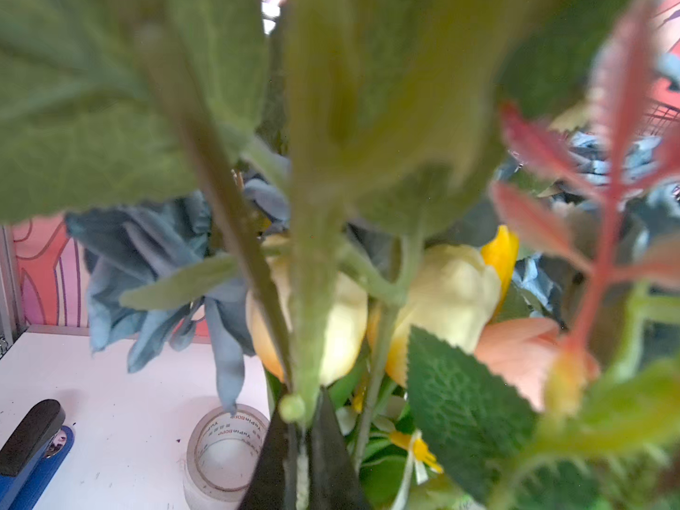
Question: What's the distance from my viewpoint to the tape roll? Answer in cm.
Answer: Measured from the camera, the tape roll is 38.4 centimetres away.

Question: Which way should the end effector shift to line up with the tape roll, left or right?
Answer: Relative to the end effector, the tape roll falls on the left.

Question: quick one: wrist camera frame, up or down for the fingers to point at the tape roll
Answer: In the camera picture, the vertical way to aim at the tape roll is down.

